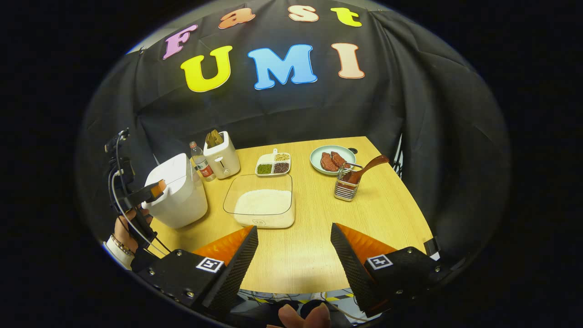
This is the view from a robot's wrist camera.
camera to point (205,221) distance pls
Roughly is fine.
Point (205,221) sits about 0.43 m away.
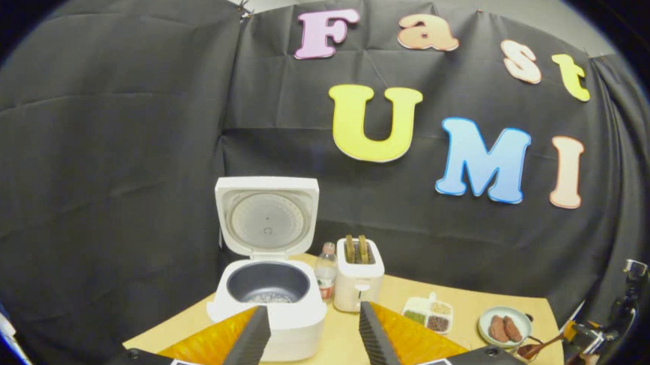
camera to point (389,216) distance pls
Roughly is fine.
Point (389,216) sits about 0.90 m away.
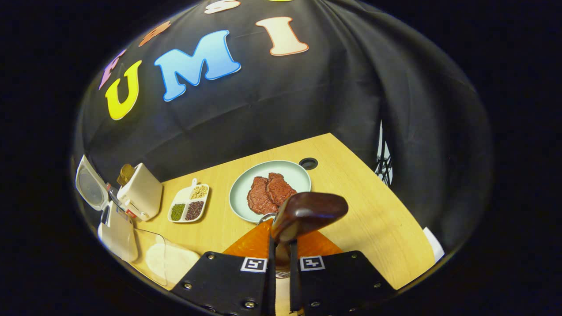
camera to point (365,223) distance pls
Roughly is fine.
Point (365,223) sits about 0.20 m away.
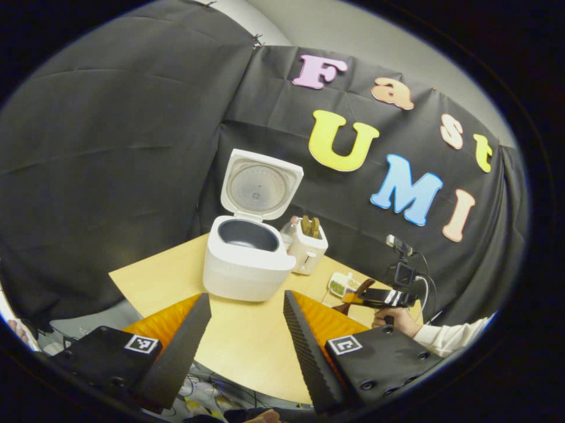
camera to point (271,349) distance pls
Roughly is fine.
Point (271,349) sits about 0.38 m away.
